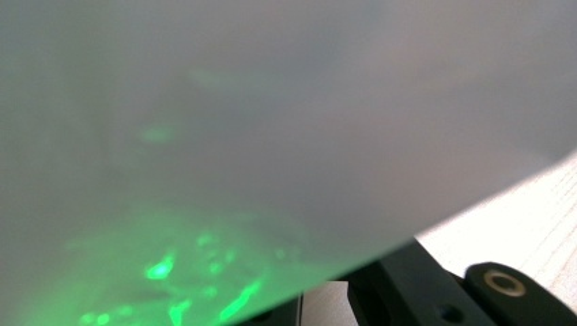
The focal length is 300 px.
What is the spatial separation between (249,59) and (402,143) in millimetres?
88

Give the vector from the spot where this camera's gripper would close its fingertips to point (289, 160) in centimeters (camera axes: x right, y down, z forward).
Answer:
(-0.9, -0.8, 0.5)

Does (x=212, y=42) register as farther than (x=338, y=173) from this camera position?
Yes

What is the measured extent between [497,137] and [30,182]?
189 millimetres

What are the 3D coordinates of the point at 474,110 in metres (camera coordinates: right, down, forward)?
(0.079, -0.022, 0.125)

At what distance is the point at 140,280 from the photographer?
0.090 m

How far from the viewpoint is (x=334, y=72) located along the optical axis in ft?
0.484

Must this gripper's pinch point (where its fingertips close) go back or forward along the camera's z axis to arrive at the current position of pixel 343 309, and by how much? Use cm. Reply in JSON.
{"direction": "back", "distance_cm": 2.3}

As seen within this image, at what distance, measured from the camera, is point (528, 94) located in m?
0.127

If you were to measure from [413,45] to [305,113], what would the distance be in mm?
69

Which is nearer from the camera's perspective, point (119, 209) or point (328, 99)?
point (119, 209)

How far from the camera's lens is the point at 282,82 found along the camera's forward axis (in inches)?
5.78

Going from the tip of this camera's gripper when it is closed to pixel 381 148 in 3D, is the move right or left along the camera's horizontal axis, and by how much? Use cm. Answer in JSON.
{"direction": "right", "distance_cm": 2.7}

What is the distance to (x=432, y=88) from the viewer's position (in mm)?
138

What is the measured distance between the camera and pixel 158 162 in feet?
0.421

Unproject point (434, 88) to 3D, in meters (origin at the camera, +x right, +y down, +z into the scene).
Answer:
(0.069, -0.035, 0.138)

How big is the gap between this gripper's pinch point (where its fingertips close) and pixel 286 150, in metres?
0.019

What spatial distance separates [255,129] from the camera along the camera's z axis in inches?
5.27

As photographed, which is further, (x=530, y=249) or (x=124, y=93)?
(x=124, y=93)

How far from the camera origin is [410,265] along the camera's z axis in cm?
5.9

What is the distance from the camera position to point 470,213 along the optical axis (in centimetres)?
10.9

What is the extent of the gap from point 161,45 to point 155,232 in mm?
107

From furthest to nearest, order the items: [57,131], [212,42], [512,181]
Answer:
1. [212,42]
2. [57,131]
3. [512,181]

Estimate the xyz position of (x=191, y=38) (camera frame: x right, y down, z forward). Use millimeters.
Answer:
(-53, -68, 160)

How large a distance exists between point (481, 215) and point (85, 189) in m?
0.159

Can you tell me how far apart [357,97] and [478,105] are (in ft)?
0.169

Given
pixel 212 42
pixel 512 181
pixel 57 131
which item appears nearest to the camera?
pixel 512 181
